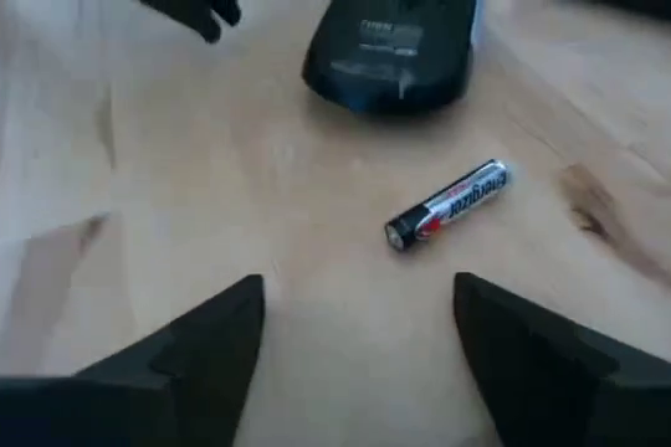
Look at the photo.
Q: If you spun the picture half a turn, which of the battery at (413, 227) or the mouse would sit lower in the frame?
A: The mouse
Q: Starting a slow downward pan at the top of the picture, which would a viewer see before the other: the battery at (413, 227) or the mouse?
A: The mouse
